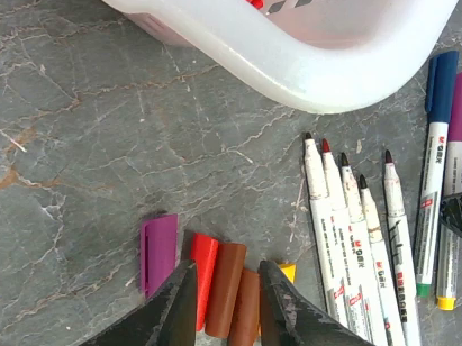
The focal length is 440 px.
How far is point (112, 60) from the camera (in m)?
0.18
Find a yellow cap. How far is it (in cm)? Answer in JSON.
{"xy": [445, 303], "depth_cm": 26.2}
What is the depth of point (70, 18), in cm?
16.8
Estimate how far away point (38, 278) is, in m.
0.17
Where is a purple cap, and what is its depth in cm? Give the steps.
Location: (157, 236)
Endpoints: (141, 256), (175, 256)
Size in the image = 175 - 141 = 34 px
Real size ≈ 1.4 cm
Distance from the camera = focal length · real size / size in the image = 440 · 1.4 / 34 = 18.1 cm
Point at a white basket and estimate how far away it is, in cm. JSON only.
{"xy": [351, 23], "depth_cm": 11.3}
